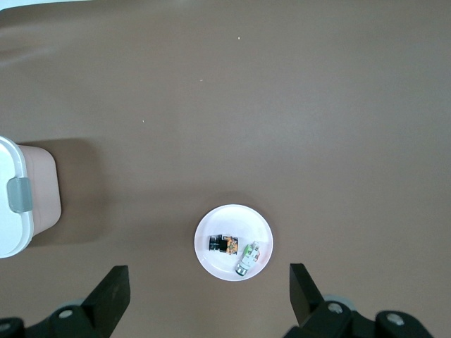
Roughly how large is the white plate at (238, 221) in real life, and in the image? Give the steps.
Real span ≈ 18.3 cm
Edge pixels: (194, 242), (272, 242)
Span in pixels = 272 − 194 = 78 px
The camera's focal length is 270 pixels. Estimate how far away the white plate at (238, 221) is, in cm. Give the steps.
Depth = focal length × real span / span in pixels = 270 × 18.3 / 78 = 63.3 cm
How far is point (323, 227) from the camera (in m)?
0.650
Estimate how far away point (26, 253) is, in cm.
68.0
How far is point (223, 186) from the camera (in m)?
0.652
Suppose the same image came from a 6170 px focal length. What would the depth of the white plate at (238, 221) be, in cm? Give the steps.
Depth = focal length × real span / span in pixels = 6170 × 18.3 / 78 = 1447.6 cm
